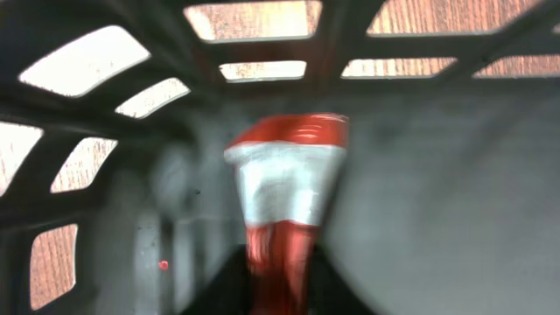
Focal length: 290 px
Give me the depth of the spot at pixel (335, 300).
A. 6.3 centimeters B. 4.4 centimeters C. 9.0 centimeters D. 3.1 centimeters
A
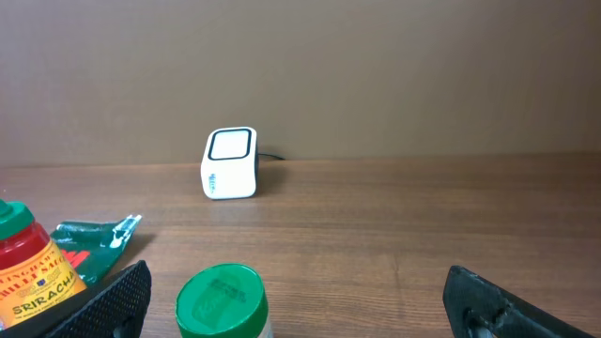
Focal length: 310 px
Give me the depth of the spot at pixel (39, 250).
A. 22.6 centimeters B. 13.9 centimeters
A
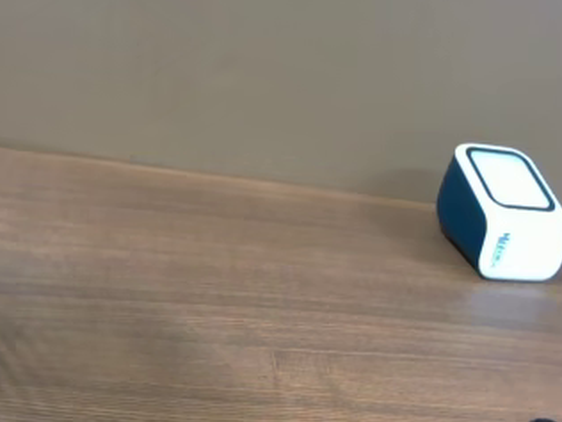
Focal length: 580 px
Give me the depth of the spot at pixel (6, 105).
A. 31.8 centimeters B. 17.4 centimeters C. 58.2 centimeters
C
